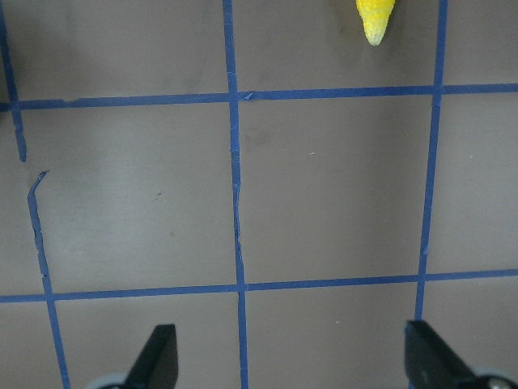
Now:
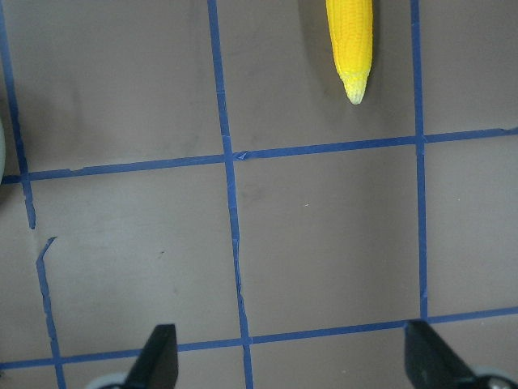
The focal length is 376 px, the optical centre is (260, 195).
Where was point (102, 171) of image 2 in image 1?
[97, 103]
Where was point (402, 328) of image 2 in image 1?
[399, 284]
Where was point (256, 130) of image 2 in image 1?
[265, 68]
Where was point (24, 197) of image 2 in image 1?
[14, 127]
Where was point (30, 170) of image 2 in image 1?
[20, 98]
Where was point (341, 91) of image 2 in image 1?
[360, 29]
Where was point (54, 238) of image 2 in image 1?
[46, 172]
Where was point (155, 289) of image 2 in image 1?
[151, 231]
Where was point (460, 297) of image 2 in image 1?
[460, 257]
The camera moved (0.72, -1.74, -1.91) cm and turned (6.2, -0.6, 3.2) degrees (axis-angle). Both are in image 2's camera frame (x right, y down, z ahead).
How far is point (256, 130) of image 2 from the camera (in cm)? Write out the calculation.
Match in image 1: (265, 68)
Lens distortion: small
With the camera's turn undone = (265, 68) rotated by (-6.2, 0.6, -3.2) degrees = (263, 112)
Disparity in y = 112 − 130 = -18 px
Pixels from centre = 112 − 195 = -83 px
Depth = (focal length × move down − pixels from centre × move ahead) ÷ disparity = (376 × (-1.74) − (-83) × (-1.91)) ÷ (-18) = (-654.24 − 158.53) ÷ (-18) = -812.77 ÷ (-18) = 45.2 cm
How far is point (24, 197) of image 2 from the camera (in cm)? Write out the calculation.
Match in image 1: (14, 127)
Lens distortion: small
With the camera's turn undone = (14, 127) rotated by (-6.2, 0.6, -3.2) degrees = (20, 182)
Disparity in y = 182 − 197 = -15 px
Pixels from centre = 182 − 195 = -13 px
Depth = (focal length × move down − pixels from centre × move ahead) ÷ disparity = (376 × (-1.74) − (-13) × (-1.91)) ÷ (-15) = (-654.24 − 24.83) ÷ (-15) = -679.07 ÷ (-15) = 45.3 cm
